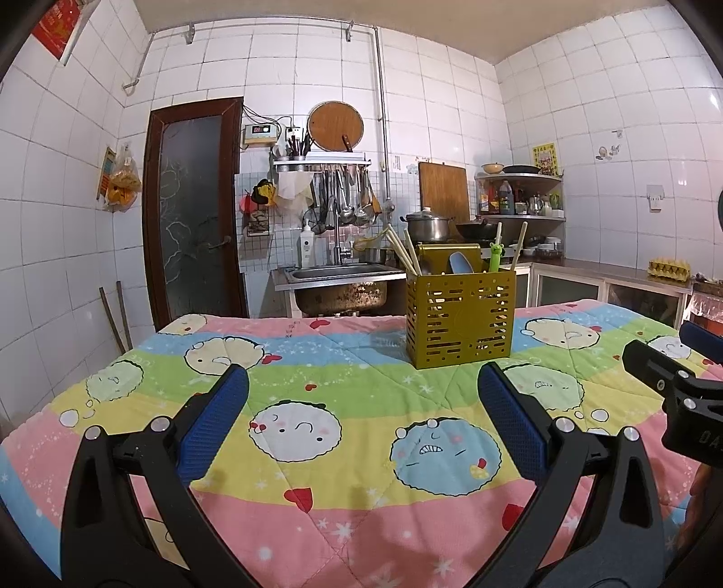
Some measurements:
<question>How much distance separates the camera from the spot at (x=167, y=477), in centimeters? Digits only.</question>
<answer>4.1</answer>
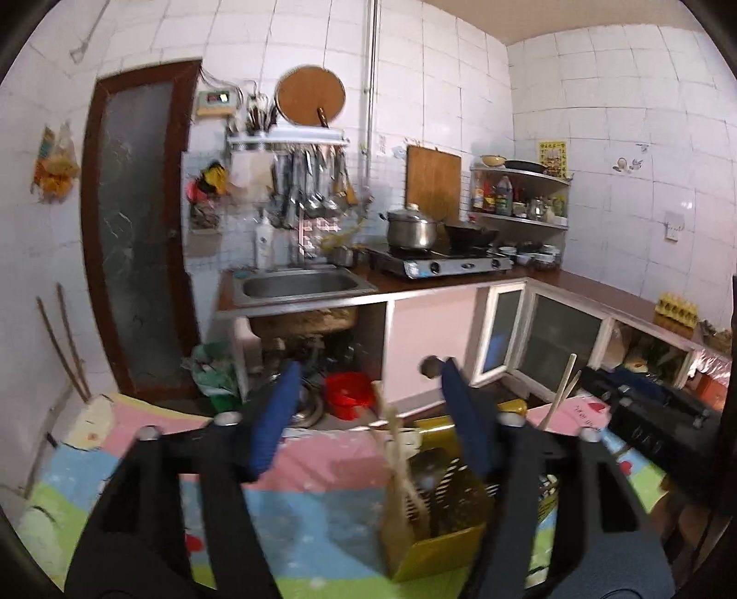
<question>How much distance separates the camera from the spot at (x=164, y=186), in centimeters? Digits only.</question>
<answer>104.0</answer>
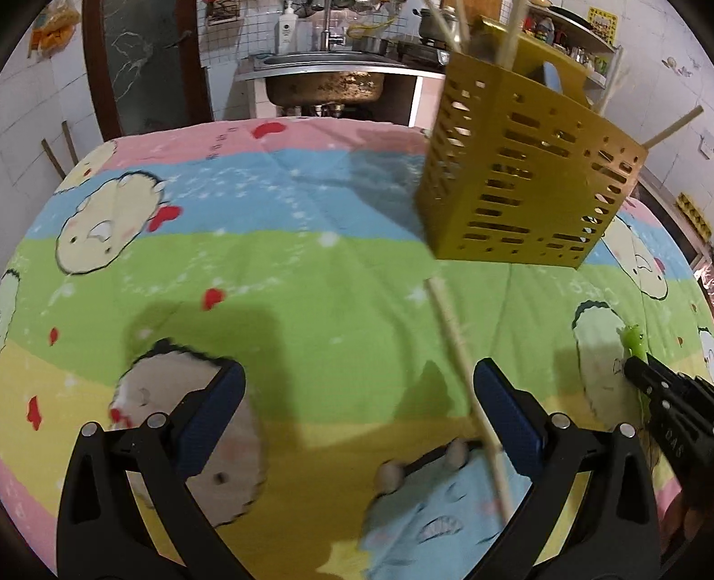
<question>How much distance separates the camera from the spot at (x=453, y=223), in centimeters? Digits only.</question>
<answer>16.2</answer>
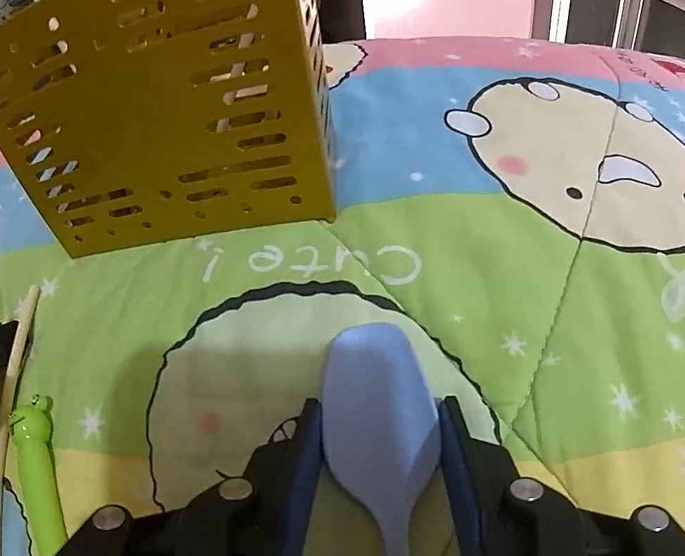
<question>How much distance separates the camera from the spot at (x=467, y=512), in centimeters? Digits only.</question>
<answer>7.1</answer>
